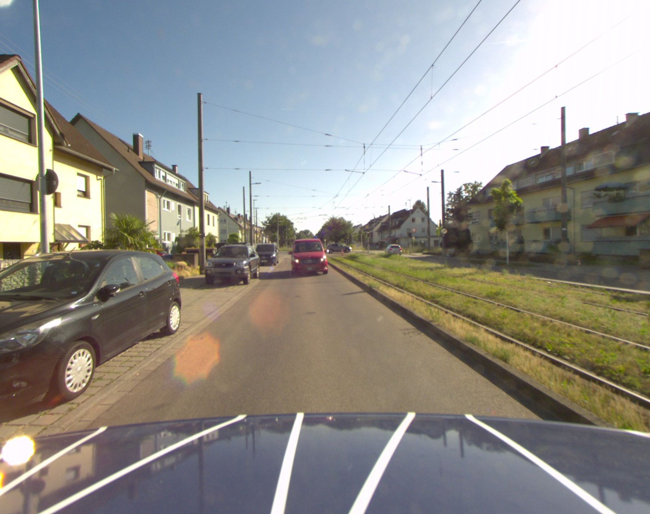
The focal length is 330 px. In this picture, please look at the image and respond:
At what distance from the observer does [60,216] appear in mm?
14988

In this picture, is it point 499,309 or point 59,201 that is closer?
point 499,309

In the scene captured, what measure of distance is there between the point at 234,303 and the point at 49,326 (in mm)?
6870

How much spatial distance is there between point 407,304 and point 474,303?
7.02 ft

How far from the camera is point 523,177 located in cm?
3515

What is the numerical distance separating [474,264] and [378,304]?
21632mm

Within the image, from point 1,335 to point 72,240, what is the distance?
49.2ft

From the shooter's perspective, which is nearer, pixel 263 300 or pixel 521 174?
pixel 263 300

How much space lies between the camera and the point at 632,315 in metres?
7.87

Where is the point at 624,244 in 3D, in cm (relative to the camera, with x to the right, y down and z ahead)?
(1999, -89, 2371)

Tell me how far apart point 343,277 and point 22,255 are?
566 inches

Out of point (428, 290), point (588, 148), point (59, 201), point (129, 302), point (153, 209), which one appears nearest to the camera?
point (129, 302)

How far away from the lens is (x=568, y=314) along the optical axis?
25.7ft

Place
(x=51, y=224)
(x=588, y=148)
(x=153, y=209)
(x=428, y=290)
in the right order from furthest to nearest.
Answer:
(x=588, y=148), (x=153, y=209), (x=51, y=224), (x=428, y=290)

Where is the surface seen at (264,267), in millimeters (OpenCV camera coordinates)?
(-4869, 781, 25311)

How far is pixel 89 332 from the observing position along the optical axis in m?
3.47

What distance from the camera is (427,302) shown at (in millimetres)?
9185

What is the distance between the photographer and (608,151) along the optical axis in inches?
1029

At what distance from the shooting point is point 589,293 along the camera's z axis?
10.8 m

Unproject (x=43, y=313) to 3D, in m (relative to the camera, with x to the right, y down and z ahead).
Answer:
(-2.98, 0.59, 3.25)

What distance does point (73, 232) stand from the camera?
15.4m

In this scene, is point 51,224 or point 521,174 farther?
point 521,174

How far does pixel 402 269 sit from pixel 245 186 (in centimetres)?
3762
